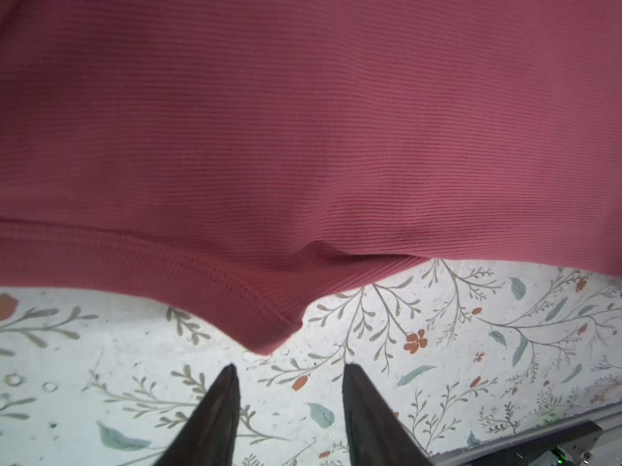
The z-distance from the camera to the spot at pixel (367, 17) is 9.1 centimetres.
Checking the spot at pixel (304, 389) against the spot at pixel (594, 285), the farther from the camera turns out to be the spot at pixel (594, 285).
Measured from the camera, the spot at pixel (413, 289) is 14.9 centimetres away.
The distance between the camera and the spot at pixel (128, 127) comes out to 7.6 centimetres.
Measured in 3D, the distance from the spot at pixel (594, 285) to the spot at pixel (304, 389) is 23.3 centimetres.
